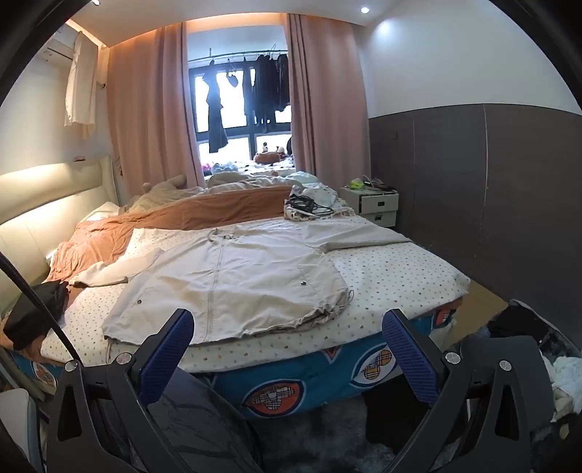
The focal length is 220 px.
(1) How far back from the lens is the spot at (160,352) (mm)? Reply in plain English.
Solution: Judging by eye, the spot at (160,352) is 58mm from the camera.
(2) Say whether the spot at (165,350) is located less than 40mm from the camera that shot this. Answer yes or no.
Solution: No
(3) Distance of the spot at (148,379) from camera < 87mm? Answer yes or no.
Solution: Yes
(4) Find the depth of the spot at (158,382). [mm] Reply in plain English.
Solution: From where the picture was taken, the spot at (158,382) is about 53mm away.
